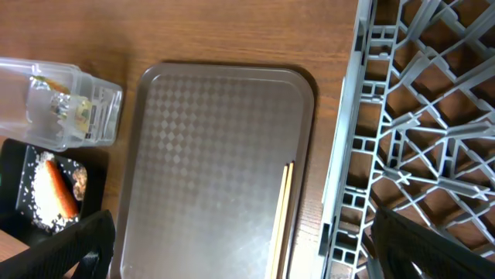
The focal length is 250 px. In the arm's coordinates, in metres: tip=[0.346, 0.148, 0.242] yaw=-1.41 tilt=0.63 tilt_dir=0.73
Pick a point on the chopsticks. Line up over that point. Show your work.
Chopsticks: pixel (282, 209)
Going straight down, the gripper lands at: (316, 182)
Offset right in the picture ~ -0.045 m
Offset up in the picture ~ -0.038 m
Picture right, in the arm's axes = (cos(yaw), sin(yaw)) = (cos(-1.41), sin(-1.41)) = (0.160, -0.987)
Picture up, in the arm's axes = (-sin(yaw), cos(yaw)) = (0.987, 0.160)
Move = offset right * picture right + offset up * picture up = -0.045 * (0.160, -0.987) + (-0.038) * (0.987, 0.160) = (-0.045, 0.038) m
Goal = tip + move = (0.346, 0.148) + (-0.045, 0.038) = (0.301, 0.186) m
Distance to move = sqrt((-0.045)**2 + 0.038**2) = 0.059 m
Lined up already (within 0.02 m)? 0.059 >= 0.02, so no
